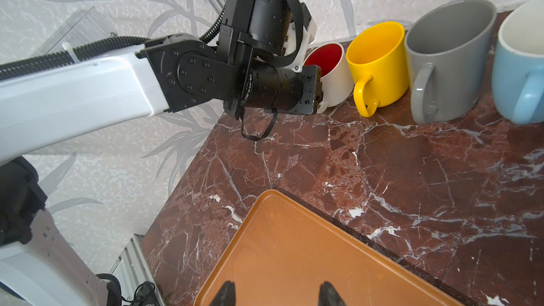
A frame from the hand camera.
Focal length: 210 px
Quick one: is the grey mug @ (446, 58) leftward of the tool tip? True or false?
false
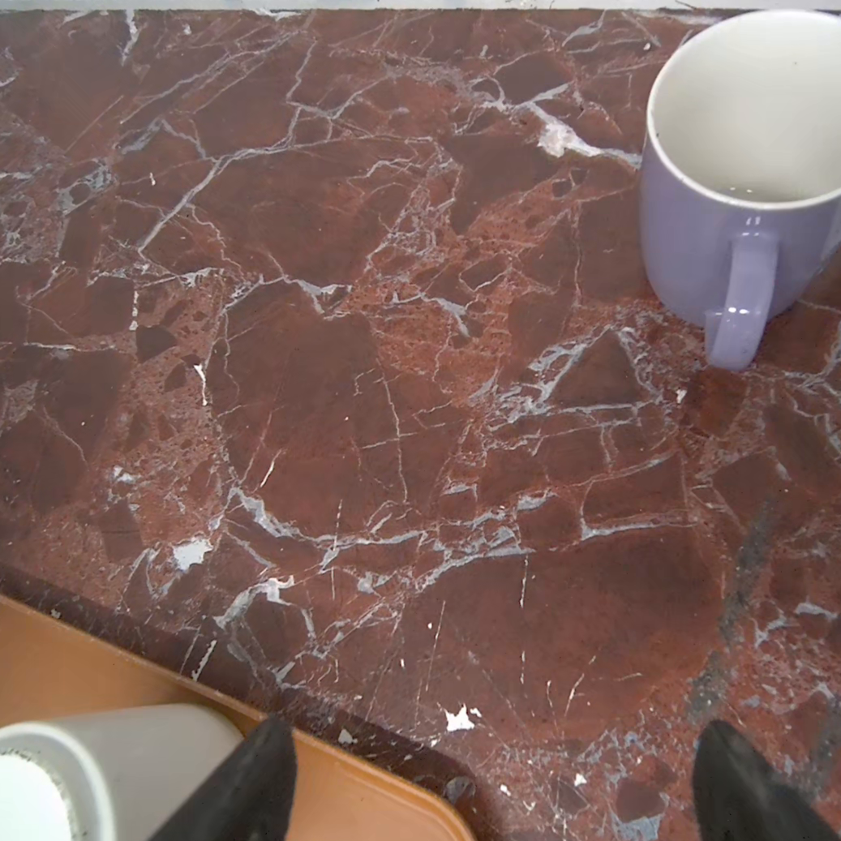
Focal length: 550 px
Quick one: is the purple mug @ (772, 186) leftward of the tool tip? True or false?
false
